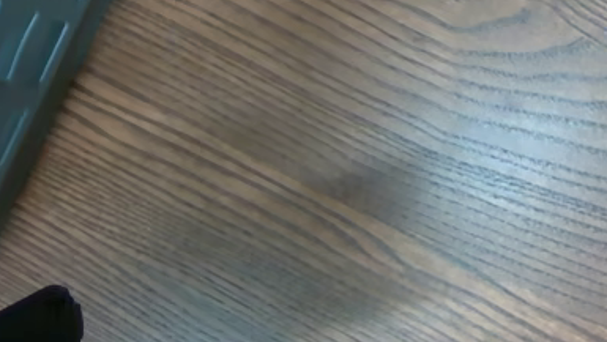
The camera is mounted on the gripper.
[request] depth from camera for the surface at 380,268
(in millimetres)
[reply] 243 mm
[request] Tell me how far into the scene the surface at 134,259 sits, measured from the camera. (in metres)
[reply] 0.255 m
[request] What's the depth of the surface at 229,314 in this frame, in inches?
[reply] 9.9 in
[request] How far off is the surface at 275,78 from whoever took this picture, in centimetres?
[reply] 24.1 cm
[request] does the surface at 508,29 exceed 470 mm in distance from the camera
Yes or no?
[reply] no
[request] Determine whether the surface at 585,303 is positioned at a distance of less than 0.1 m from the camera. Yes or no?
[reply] no
